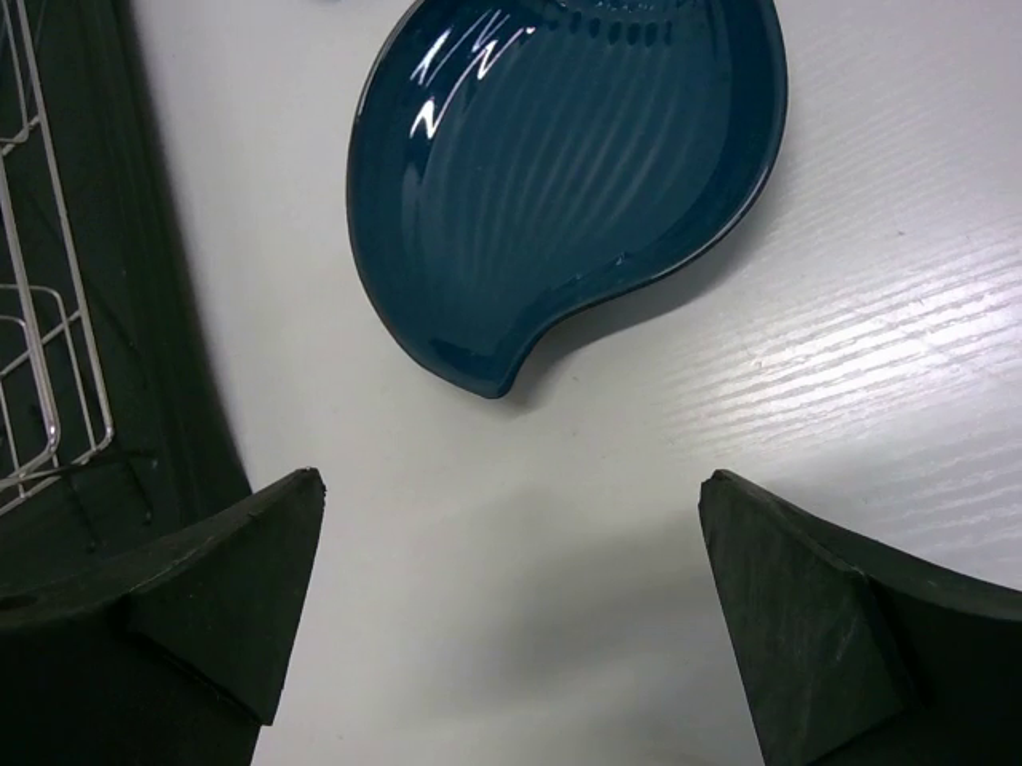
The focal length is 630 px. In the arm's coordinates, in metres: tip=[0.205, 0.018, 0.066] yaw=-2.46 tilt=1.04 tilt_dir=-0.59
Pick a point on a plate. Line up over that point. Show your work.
Plate: pixel (551, 152)
Going straight down, the gripper lands at: (614, 474)
Gap right in the image ≈ -0.017 m
Gap up in the image ≈ 0.116 m
Image right, in the arm's axes = (cos(yaw), sin(yaw)) = (cos(-2.46), sin(-2.46)) = (-0.777, -0.630)
Image up, in the arm's axes = (-sin(yaw), cos(yaw)) = (0.630, -0.777)
Move = gap right * image right + gap up * image up = -0.017 * (-0.777, -0.630) + 0.116 * (0.630, -0.777) = (0.086, -0.079) m
New position = tip + move = (0.205, 0.018) + (0.086, -0.079) = (0.291, -0.061) m
Length of the move = sqrt(0.086^2 + (-0.079)^2) = 0.117 m
Lined up before the move (within 0.02 m)? 0.117 >= 0.02, so no
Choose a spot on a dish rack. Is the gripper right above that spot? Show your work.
Dish rack: pixel (55, 402)
Going straight down, the gripper lands at: (614, 474)
Gap right in the image ≈ -0.247 m
Gap up in the image ≈ 0.033 m
Image right, in the arm's axes = (cos(yaw), sin(yaw)) = (cos(-2.46), sin(-2.46)) = (-0.777, -0.630)
Image up, in the arm's axes = (-sin(yaw), cos(yaw)) = (0.630, -0.777)
Move = gap right * image right + gap up * image up = -0.247 * (-0.777, -0.630) + 0.033 * (0.630, -0.777) = (0.213, 0.130) m
New position = tip + move = (0.205, 0.018) + (0.213, 0.130) = (0.418, 0.148) m
Length of the move = sqrt(0.213^2 + 0.130^2) = 0.250 m
Lined up (within 0.02 m)? 0.250 >= 0.02, so no
